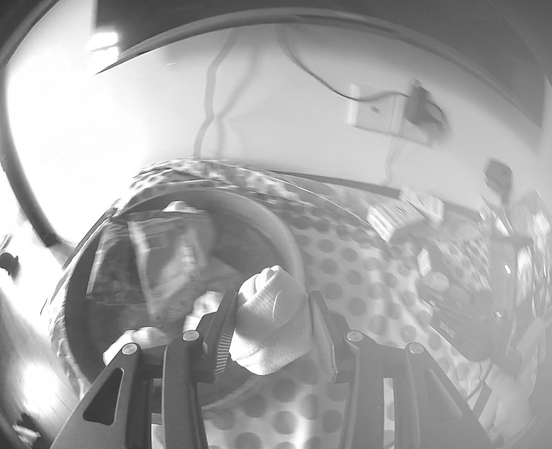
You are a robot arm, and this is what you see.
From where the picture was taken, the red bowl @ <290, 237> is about 245 mm away.
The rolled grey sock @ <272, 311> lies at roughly 99 mm from the camera.
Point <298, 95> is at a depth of 323 mm.
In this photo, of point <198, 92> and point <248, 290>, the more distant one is point <198, 92>.
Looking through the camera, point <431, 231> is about 303 mm away.
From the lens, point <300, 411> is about 133 mm away.
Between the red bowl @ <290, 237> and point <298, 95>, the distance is 276 mm.
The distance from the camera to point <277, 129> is 381 mm.
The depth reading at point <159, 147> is 447 mm.
